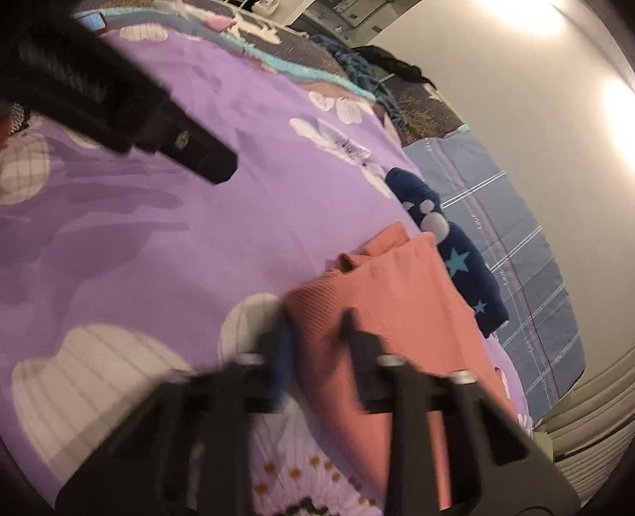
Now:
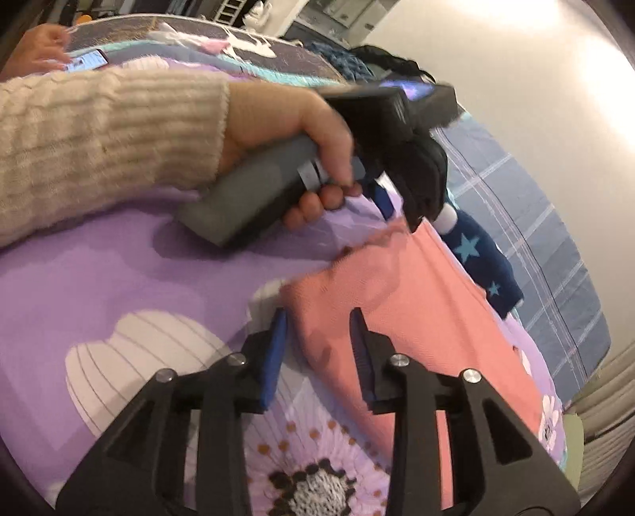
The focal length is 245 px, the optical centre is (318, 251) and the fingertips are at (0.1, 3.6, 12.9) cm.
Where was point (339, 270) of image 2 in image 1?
[336, 278]
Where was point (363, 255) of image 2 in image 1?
[360, 262]
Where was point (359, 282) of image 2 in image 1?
[355, 290]
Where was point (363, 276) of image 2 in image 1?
[359, 285]
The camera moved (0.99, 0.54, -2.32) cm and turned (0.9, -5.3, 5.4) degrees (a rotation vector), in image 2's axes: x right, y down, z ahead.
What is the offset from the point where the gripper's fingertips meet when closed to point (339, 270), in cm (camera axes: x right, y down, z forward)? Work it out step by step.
Same point in image 1: (336, 278)
Lens distortion: small
Corrected for the turn = (336, 278) rotated by (-0.9, 5.3, -5.4) degrees = (362, 279)
Shift in x = 362 - 339 = 23 px
Pixels from centre = 362 - 318 = 44 px
Depth = (focal length * move right - pixels from centre * move ahead) / shift = (245 * 0.99 - 44 * (-2.32)) / 23 = (242.55 - (-102.08)) / 23 = 344.63 / 23 = 15.0 cm
Right of the camera = (x - centre x) * depth / focal length = (339 - 318) * 15.0 / 245 = 1.3 cm
Down from the camera = (y - centre y) * depth / focal length = (270 - 251) * 15.0 / 245 = 1.2 cm
Offset = (right, down, depth) - fingertips = (1.3, 1.2, 15.0) - (0.1, 3.6, 12.9) = (1.2, -2.4, 2.1) cm
Would closing now pinch that exact spot? no
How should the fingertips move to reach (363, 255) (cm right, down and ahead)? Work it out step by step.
Same point in image 1: (360, 262)
Lens distortion: small
Corrected for the turn = (360, 262) rotated by (-0.9, 5.3, -5.4) degrees = (385, 261)
Shift in x = 385 - 363 = 22 px
Pixels from centre = 385 - 318 = 67 px
Depth = (focal length * move right - pixels from centre * move ahead) / shift = (245 * 0.99 - 67 * (-2.32)) / 22 = (242.55 - (-155.44)) / 22 = 397.99 / 22 = 18.1 cm
Right of the camera = (x - centre x) * depth / focal length = (363 - 318) * 18.1 / 245 = 3.3 cm
Down from the camera = (y - centre y) * depth / focal length = (255 - 251) * 18.1 / 245 = 0.3 cm
Offset = (right, down, depth) - fingertips = (3.3, 0.3, 18.1) - (0.1, 3.6, 12.9) = (3.2, -3.3, 5.2) cm
Would closing now pinch that exact spot? no
